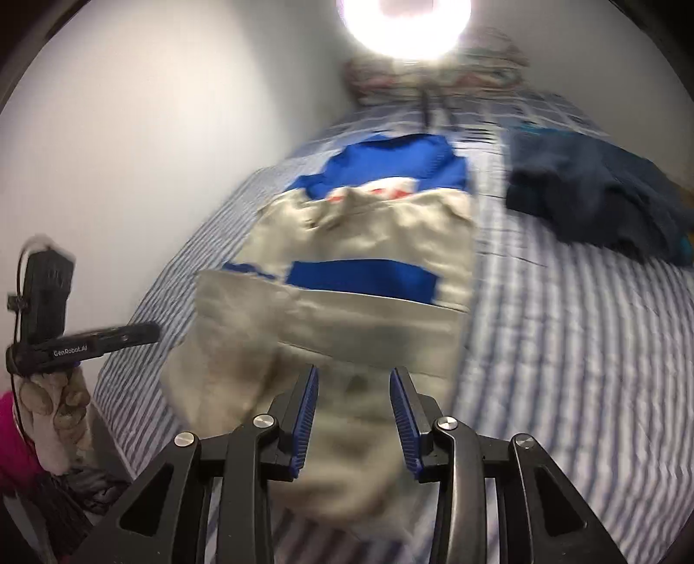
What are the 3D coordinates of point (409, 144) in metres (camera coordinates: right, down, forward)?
(0.120, -0.294, 0.433)

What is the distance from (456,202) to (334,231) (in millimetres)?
141

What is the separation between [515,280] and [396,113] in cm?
80.4

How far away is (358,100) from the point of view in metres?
0.998

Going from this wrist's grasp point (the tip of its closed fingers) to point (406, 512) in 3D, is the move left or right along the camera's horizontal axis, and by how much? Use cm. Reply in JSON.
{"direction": "right", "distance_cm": 3.9}

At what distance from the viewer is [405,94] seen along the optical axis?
84.2cm

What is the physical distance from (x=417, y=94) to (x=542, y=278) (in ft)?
3.334

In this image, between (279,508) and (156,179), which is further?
(156,179)

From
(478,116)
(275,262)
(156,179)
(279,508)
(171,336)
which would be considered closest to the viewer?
(279,508)

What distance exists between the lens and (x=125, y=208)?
0.414 metres

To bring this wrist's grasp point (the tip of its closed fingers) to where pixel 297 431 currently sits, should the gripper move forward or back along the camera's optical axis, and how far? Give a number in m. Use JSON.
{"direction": "back", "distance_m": 0.053}

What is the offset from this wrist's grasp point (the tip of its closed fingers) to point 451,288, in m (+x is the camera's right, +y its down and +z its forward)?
(0.093, -0.048, 0.098)

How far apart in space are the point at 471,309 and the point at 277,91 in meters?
0.881

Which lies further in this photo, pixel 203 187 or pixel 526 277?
pixel 203 187

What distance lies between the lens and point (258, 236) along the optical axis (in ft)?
1.149

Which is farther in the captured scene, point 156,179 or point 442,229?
point 156,179

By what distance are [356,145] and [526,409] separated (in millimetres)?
530

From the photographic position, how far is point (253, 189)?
622 mm

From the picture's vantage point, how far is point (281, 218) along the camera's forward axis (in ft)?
1.116

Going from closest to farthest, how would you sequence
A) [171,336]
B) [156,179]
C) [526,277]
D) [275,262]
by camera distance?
1. [526,277]
2. [275,262]
3. [171,336]
4. [156,179]

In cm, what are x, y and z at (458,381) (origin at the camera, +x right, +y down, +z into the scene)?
(9.0, 6.4, 19.5)

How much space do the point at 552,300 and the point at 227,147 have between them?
77.3 centimetres

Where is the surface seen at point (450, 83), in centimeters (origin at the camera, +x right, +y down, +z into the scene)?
(39.9, -82.9, 71.0)

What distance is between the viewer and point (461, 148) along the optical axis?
451 millimetres

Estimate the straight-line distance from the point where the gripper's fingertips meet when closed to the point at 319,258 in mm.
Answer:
173

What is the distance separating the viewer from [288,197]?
36.7cm

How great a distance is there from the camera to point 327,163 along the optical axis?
1.574 ft
